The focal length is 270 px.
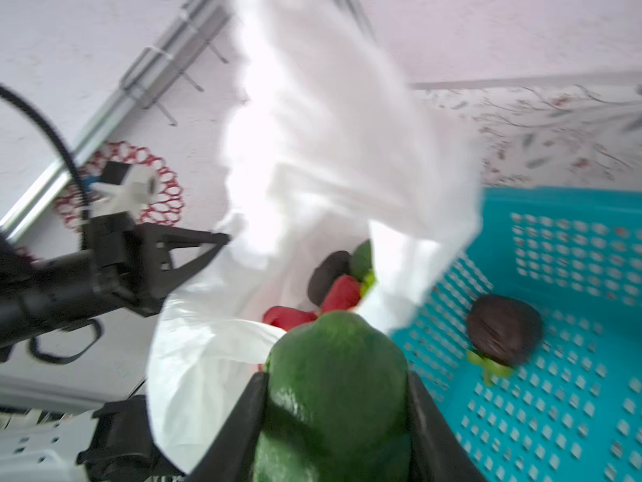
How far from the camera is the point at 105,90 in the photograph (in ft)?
1.584

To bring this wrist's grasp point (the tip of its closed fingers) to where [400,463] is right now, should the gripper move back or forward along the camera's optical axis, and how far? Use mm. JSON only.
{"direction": "back", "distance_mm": 22}

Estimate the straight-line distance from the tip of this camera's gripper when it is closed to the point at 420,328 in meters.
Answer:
0.165

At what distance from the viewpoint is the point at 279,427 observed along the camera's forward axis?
0.076 metres

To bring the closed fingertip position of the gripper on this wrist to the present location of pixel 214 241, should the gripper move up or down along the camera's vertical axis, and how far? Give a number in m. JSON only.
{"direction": "up", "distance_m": 0.048}

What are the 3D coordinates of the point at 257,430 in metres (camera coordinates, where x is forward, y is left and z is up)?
(0.076, 0.017, -0.048)

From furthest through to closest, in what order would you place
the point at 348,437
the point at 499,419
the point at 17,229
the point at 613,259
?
the point at 17,229, the point at 499,419, the point at 613,259, the point at 348,437

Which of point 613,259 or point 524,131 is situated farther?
point 524,131

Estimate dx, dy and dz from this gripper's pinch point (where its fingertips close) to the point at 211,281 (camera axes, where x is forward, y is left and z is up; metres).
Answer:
(0.175, 0.110, 0.011)

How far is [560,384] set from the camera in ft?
0.706

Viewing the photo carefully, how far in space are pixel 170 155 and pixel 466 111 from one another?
0.571 metres

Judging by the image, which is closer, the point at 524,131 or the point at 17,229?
the point at 524,131

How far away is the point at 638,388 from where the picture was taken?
188mm

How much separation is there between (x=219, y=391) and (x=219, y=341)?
0.117ft

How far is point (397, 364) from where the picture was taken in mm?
84

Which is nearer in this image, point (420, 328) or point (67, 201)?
point (420, 328)

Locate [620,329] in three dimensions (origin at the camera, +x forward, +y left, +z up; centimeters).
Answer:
(20.7, -24.4, -6.7)

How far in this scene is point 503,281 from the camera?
0.882ft

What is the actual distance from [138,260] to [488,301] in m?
0.312

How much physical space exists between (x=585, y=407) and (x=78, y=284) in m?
0.413

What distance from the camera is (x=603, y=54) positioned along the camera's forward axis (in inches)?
12.88

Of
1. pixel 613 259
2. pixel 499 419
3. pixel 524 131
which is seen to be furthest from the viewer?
pixel 524 131

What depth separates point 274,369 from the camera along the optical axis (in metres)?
0.085

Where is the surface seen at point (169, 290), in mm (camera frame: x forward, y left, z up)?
(257, 138, -42)

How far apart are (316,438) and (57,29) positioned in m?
0.653

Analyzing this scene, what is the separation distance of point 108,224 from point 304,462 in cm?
24.3

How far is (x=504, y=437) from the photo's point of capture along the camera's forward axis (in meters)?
0.222
